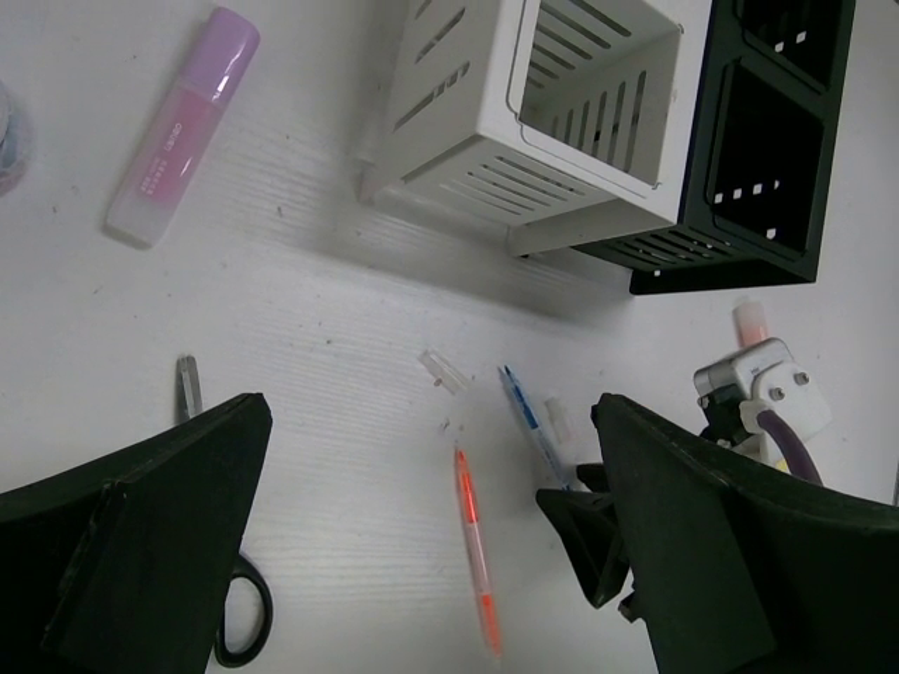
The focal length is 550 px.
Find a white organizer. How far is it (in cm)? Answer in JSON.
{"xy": [535, 111], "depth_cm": 32.3}
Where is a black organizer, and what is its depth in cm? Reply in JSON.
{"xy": [753, 204], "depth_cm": 32.0}
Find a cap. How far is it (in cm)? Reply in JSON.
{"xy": [222, 52], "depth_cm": 25.8}
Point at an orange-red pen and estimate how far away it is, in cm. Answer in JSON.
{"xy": [464, 476], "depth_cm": 33.7}
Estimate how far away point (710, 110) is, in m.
0.251
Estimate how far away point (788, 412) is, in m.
0.226
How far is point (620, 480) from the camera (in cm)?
13.0
